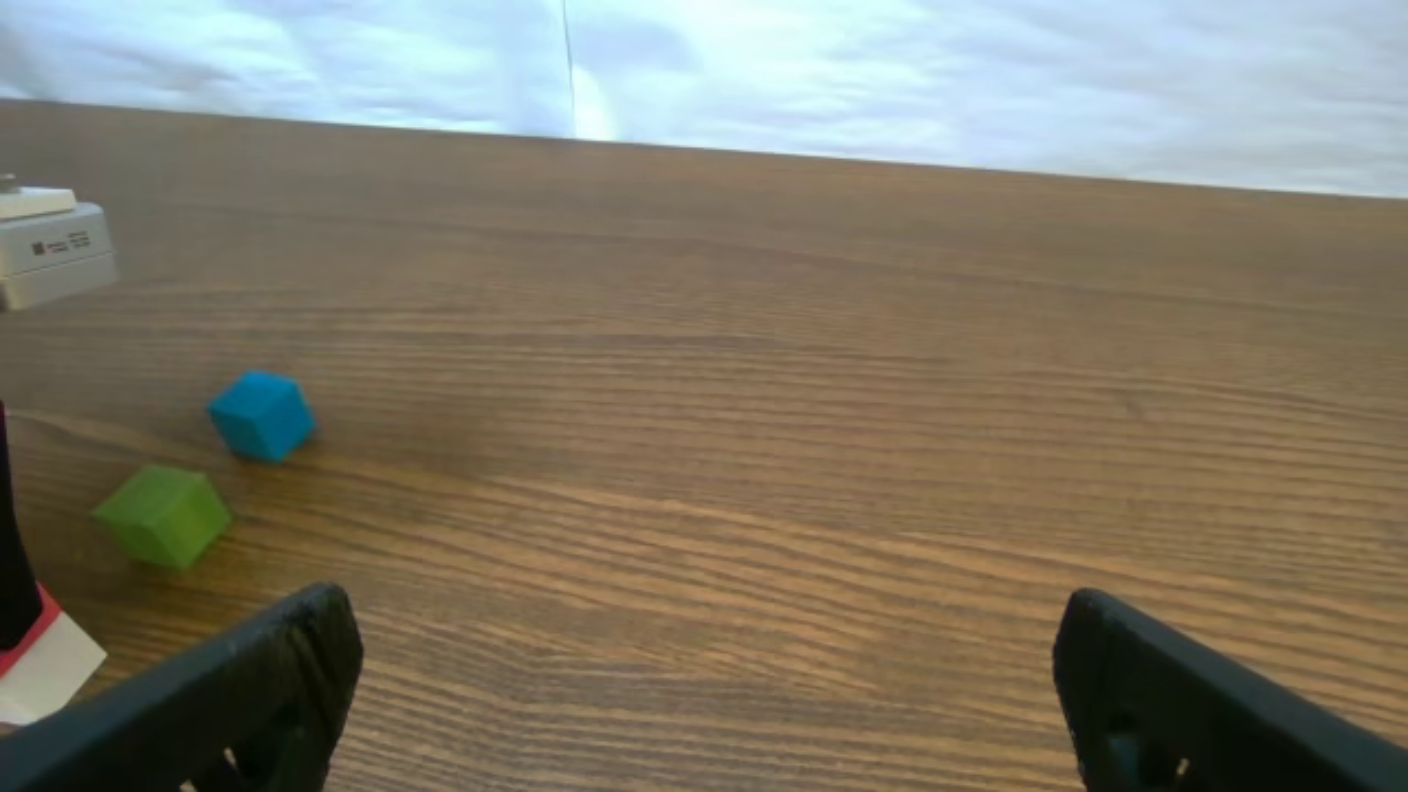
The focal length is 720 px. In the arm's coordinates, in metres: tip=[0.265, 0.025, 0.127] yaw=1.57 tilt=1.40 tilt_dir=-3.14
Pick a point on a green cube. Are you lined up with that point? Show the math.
Green cube: at (163, 515)
Where the gripper would land if lowered straight down: below the picture
Gap right in the picture ≈ -0.197 m
Gap up in the picture ≈ 0.116 m
Picture right, in the arm's axes = (cos(yaw), sin(yaw)) = (cos(1.57), sin(1.57)) = (0.001, 1.000)
Picture up, in the arm's axes = (-sin(yaw), cos(yaw)) = (-1.000, 0.001)
Move = gap right · picture right + gap up · picture up = -0.197 · (0.001, 1.000) + 0.116 · (-1.000, 0.001) = (-0.116, -0.197) m
Goal = tip + move = (0.265, 0.025) + (-0.116, -0.197) = (0.149, -0.172) m
Length of the move = √((-0.116)² + (-0.197)²) = 0.229 m
Lined up (within 0.02 m)? 0.229 ≥ 0.02, so no
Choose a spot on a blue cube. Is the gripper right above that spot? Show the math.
Blue cube: at (260, 416)
Where the gripper would land if lowered straight down: below the picture
Gap right in the picture ≈ -0.190 m
Gap up in the picture ≈ 0.172 m
Picture right, in the arm's axes = (cos(yaw), sin(yaw)) = (cos(1.57), sin(1.57)) = (0.001, 1.000)
Picture up, in the arm's axes = (-sin(yaw), cos(yaw)) = (-1.000, 0.001)
Move = gap right · picture right + gap up · picture up = -0.190 · (0.001, 1.000) + 0.172 · (-1.000, 0.001) = (-0.172, -0.190) m
Goal = tip + move = (0.265, 0.025) + (-0.172, -0.190) = (0.093, -0.165) m
Length of the move = √((-0.172)² + (-0.190)²) = 0.256 m
Lined up (within 0.02 m)? 0.256 ≥ 0.02, so no
